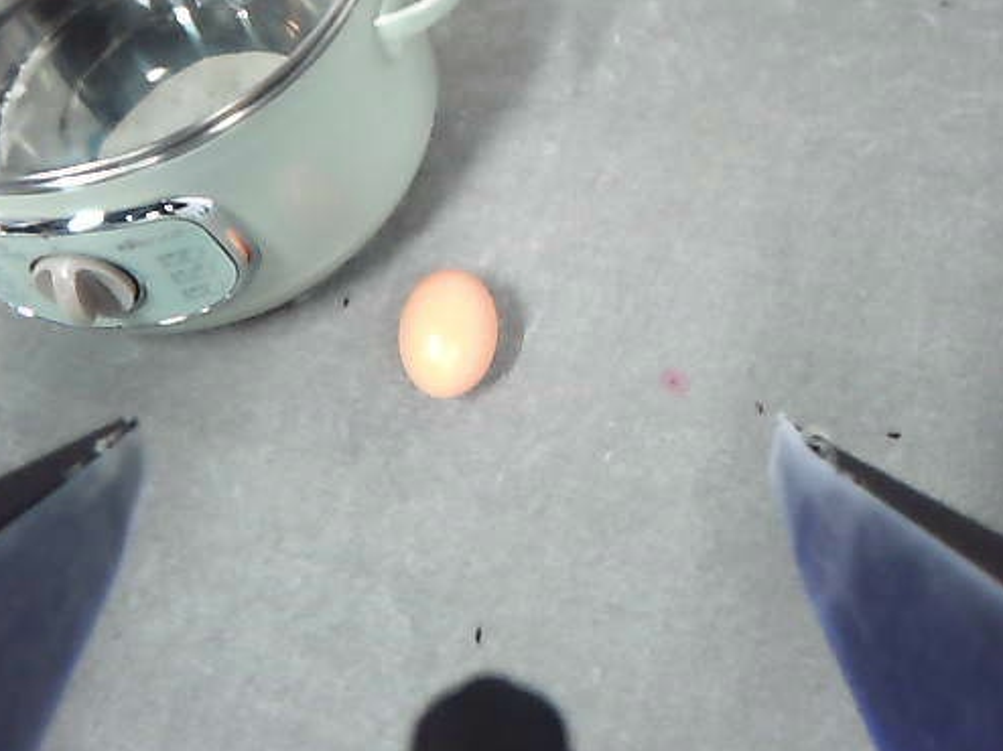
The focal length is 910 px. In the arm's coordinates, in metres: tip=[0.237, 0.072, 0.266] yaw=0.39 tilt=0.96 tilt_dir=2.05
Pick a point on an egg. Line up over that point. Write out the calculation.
Egg: pixel (451, 315)
Where the gripper would land: (551, 707)
Gap right in the image ≈ -0.035 m
Gap up in the image ≈ 0.145 m
Image right, in the arm's axes = (cos(yaw), sin(yaw)) = (cos(0.39), sin(0.39)) = (0.925, 0.380)
Image up, in the arm's axes = (-sin(yaw), cos(yaw)) = (-0.380, 0.925)
Move = gap right · image right + gap up · image up = -0.035 · (0.925, 0.380) + 0.145 · (-0.380, 0.925) = (-0.087, 0.121) m
Target = tip + move = (0.237, 0.072) + (-0.087, 0.121) = (0.150, 0.193) m
Distance to move = √((-0.087)² + 0.121²) = 0.149 m
Already lined up (within 0.02 m)? 0.149 ≥ 0.02, so no
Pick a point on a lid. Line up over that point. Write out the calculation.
Lid: pixel (72, 57)
Where the gripper would land: (551, 707)
Gap right in the image ≈ -0.233 m
Gap up in the image ≈ 0.297 m
Image right, in the arm's axes = (cos(yaw), sin(yaw)) = (cos(0.39), sin(0.39)) = (0.925, 0.380)
Image up, in the arm's axes = (-sin(yaw), cos(yaw)) = (-0.380, 0.925)
Move = gap right · image right + gap up · image up = -0.233 · (0.925, 0.380) + 0.297 · (-0.380, 0.925) = (-0.328, 0.186) m
Target = tip + move = (0.237, 0.072) + (-0.328, 0.186) = (-0.091, 0.258) m
Distance to move = √((-0.328)² + 0.186²) = 0.377 m
Already lined up (within 0.02 m)? 0.377 ≥ 0.02, so no
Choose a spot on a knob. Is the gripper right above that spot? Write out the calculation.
Knob: pixel (90, 289)
Where the gripper would land: (551, 707)
Gap right in the image ≈ -0.171 m
Gap up in the image ≈ 0.137 m
Image right, in the arm's axes = (cos(yaw), sin(yaw)) = (cos(0.39), sin(0.39)) = (0.925, 0.380)
Image up, in the arm's axes = (-sin(yaw), cos(yaw)) = (-0.380, 0.925)
Move = gap right · image right + gap up · image up = -0.171 · (0.925, 0.380) + 0.137 · (-0.380, 0.925) = (-0.210, 0.062) m
Target = tip + move = (0.237, 0.072) + (-0.210, 0.062) = (0.027, 0.134) m
Distance to move = √((-0.210)² + 0.062²) = 0.219 m
Lined up (within 0.02 m)? 0.219 ≥ 0.02, so no
